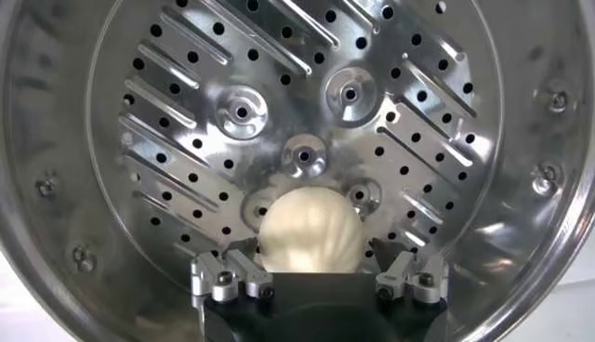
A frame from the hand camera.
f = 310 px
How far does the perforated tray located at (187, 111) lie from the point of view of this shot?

19.8 cm

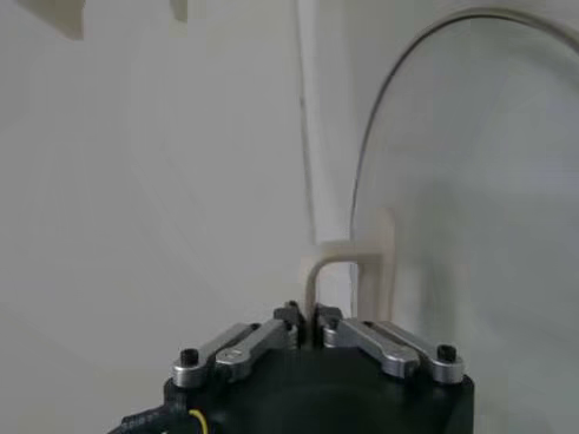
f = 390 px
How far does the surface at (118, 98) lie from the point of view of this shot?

47.2 cm

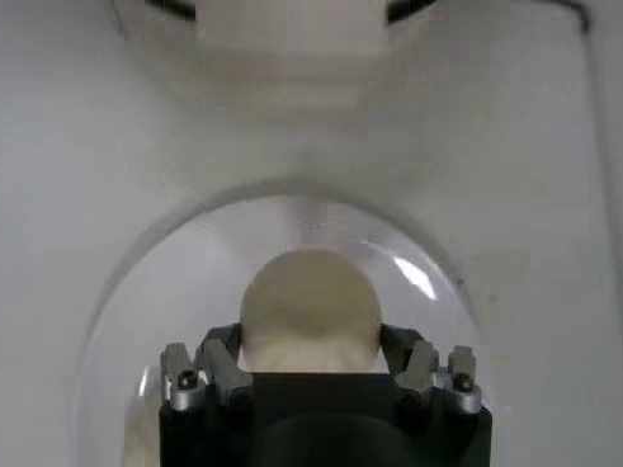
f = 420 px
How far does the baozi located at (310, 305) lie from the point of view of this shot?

22.5 cm

